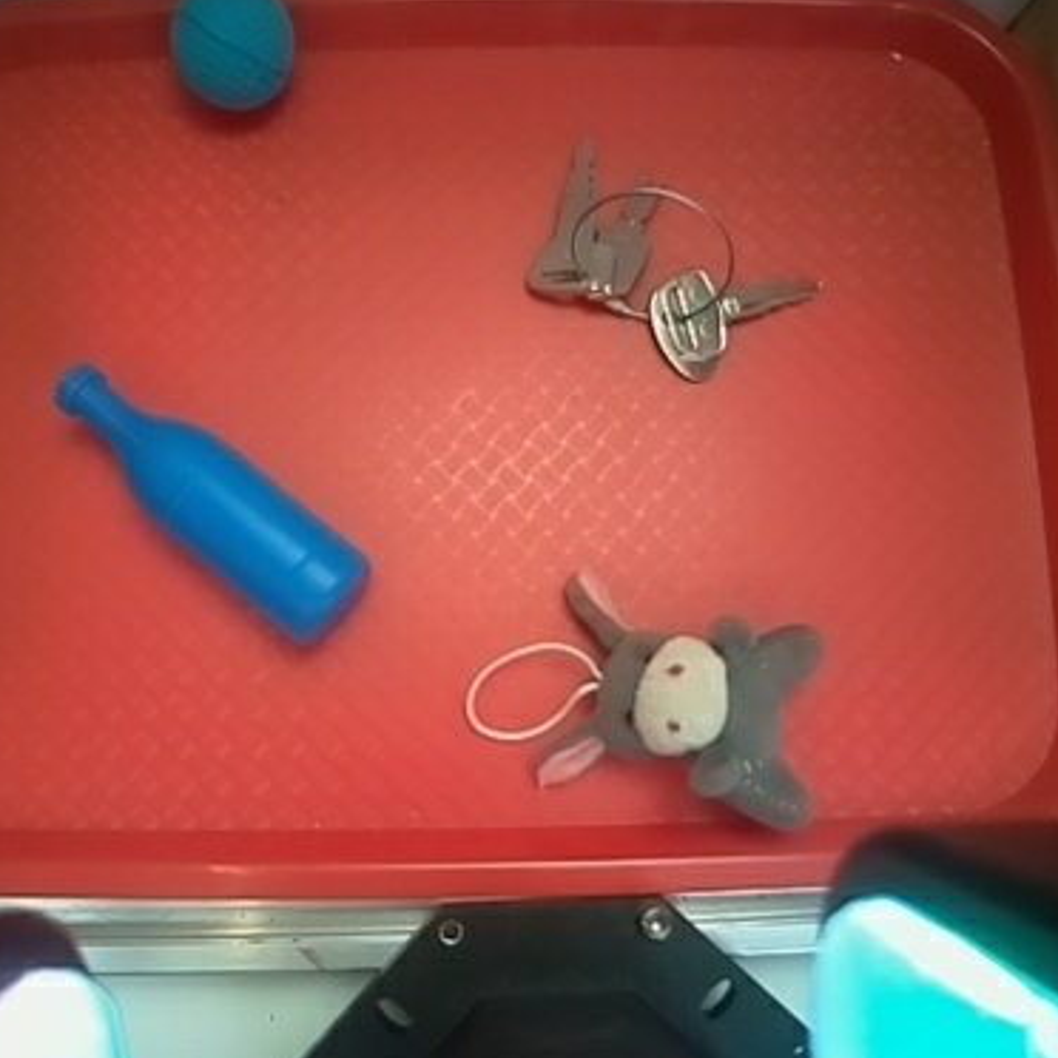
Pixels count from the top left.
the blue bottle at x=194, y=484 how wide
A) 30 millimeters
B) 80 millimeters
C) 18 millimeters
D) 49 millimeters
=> A) 30 millimeters
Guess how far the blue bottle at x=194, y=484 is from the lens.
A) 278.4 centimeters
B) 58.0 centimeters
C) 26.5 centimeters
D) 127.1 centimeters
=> C) 26.5 centimeters
